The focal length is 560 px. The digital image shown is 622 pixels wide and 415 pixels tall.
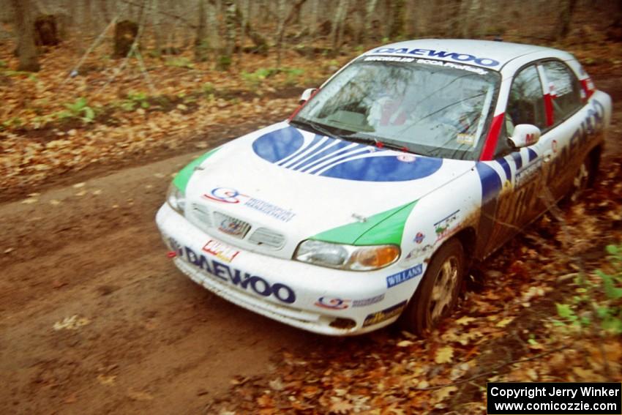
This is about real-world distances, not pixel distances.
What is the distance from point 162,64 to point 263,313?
9705 millimetres

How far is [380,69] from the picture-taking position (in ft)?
16.3

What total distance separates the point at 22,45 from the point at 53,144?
13.2 feet

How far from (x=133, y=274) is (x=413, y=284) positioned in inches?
96.8

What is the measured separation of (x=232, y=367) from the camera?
3.73 meters

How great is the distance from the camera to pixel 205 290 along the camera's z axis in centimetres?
450

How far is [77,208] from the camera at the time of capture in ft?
19.6

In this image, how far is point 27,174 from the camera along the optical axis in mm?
6891

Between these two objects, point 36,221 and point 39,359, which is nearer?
point 39,359

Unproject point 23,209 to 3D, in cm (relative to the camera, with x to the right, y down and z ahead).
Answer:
(-308, 2, 598)

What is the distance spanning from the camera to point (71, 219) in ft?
18.9

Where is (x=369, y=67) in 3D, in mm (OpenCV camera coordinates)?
(531, -1275, 5090)

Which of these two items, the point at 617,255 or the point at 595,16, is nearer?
the point at 617,255

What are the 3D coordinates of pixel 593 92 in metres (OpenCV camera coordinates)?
(3.01, -1.22, 5.95)

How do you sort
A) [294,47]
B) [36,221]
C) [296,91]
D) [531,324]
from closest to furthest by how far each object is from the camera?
1. [531,324]
2. [36,221]
3. [296,91]
4. [294,47]

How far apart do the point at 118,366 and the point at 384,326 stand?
1.79 meters

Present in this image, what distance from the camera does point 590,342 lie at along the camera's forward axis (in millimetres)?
3311

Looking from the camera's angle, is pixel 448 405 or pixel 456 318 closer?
pixel 448 405

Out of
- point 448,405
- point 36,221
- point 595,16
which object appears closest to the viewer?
point 448,405

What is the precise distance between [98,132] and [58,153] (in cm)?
84

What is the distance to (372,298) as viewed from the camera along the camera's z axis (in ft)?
11.3

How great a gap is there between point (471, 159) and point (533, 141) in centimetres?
55

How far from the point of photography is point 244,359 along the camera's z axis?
380 centimetres
